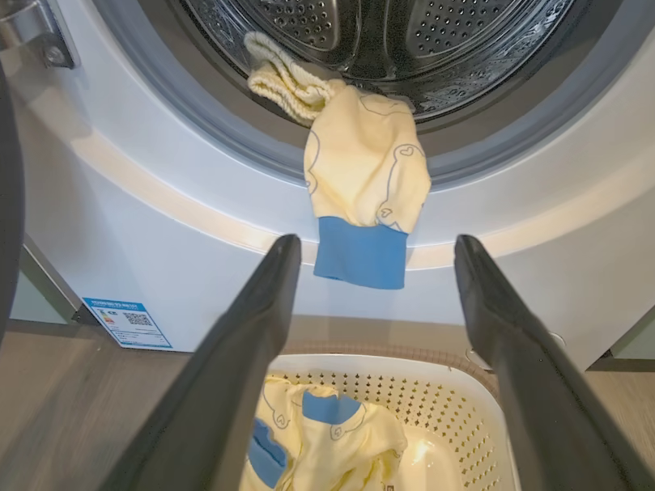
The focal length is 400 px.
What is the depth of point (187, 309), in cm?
42.4
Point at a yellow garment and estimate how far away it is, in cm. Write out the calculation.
Pixel: (339, 437)
Opposite edges: (268, 435), (399, 458)
Size in pixels = sqrt((399 - 268)**2 + (458 - 435)**2) = 133 px
Real size ~ 13.7 cm
Depth = focal length * real size / size in pixels = 400 * 13.7 / 133 = 41.2 cm
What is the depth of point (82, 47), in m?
0.241
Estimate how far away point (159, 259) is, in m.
0.362
